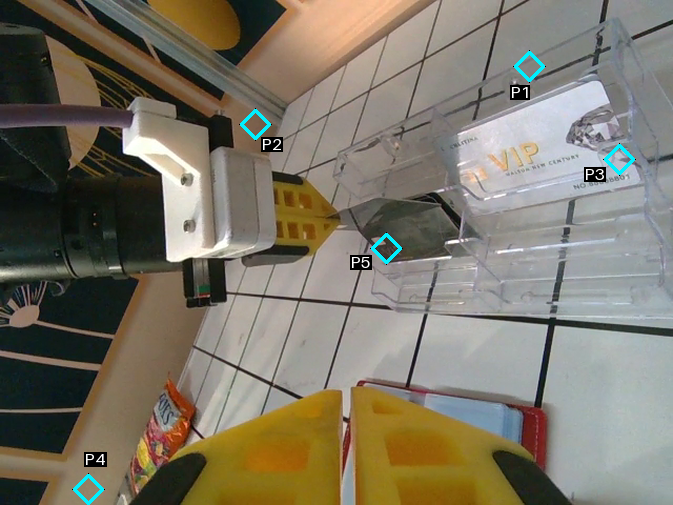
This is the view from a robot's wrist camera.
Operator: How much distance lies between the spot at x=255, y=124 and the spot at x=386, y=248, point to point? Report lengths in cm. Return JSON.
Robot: {"estimate_cm": 65.6}
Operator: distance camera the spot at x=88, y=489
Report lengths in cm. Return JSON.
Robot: {"estimate_cm": 68.9}
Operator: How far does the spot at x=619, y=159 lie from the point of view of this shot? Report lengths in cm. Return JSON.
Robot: {"estimate_cm": 18.6}
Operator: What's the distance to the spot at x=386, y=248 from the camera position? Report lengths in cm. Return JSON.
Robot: {"estimate_cm": 32.9}
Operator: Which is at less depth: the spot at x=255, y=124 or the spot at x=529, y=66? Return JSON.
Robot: {"estimate": "spot at x=529, y=66"}
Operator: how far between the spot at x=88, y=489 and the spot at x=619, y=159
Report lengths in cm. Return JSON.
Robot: {"estimate_cm": 85.7}
